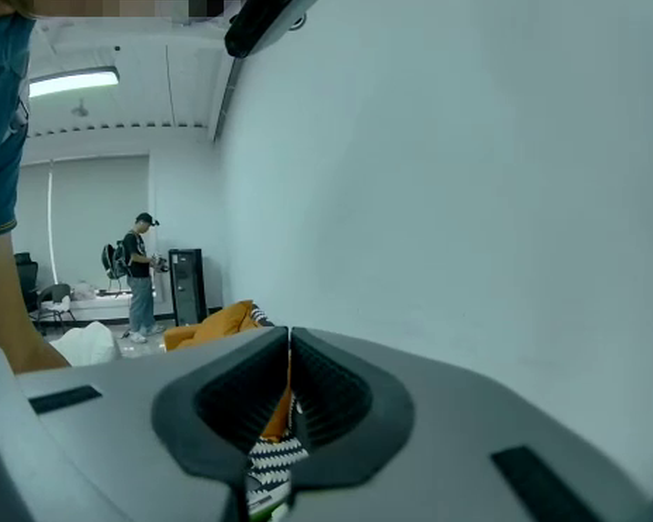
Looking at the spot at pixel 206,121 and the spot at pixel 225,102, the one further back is the spot at pixel 206,121.
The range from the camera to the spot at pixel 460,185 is 0.30 metres.
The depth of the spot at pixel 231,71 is 1.28 metres.
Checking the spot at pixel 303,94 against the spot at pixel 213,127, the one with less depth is the spot at pixel 303,94.
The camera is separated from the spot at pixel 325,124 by 0.54 metres.
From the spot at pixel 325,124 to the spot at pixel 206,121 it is 2.70 metres.
